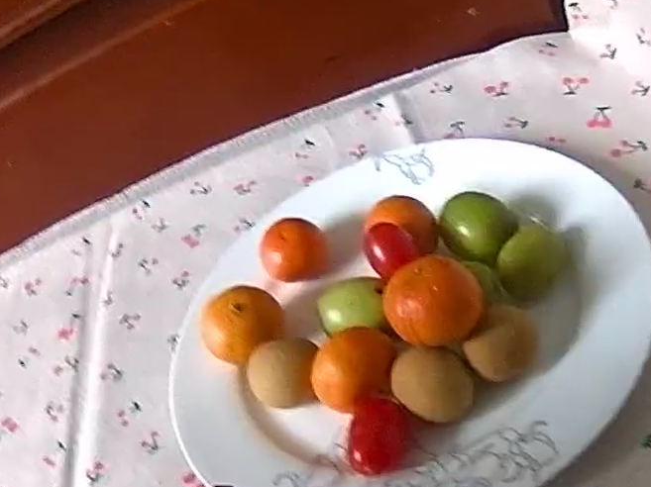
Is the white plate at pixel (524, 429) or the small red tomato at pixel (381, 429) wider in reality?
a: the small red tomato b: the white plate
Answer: b
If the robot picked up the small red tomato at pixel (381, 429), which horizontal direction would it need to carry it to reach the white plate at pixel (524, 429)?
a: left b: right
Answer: b
